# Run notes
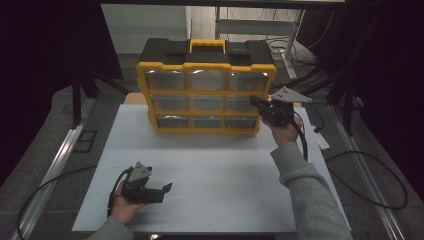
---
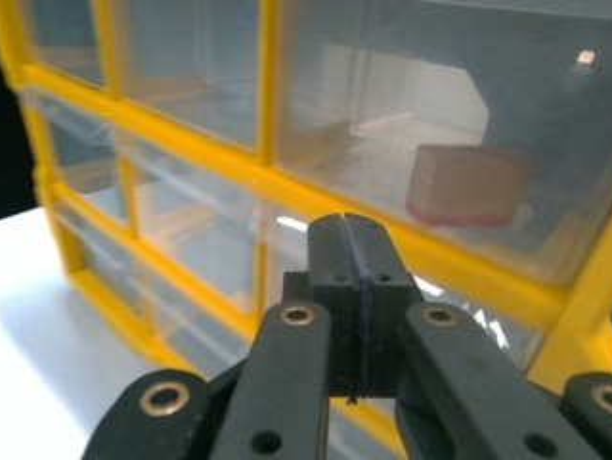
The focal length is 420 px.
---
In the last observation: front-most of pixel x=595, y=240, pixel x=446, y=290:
pixel x=595, y=240
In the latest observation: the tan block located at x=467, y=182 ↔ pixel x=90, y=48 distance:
22.6 cm
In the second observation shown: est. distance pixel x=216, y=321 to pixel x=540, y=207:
18.7 cm
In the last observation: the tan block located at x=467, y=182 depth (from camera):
12.1 cm
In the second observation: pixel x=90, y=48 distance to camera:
23.8 cm
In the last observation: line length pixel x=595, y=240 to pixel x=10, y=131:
114.7 cm
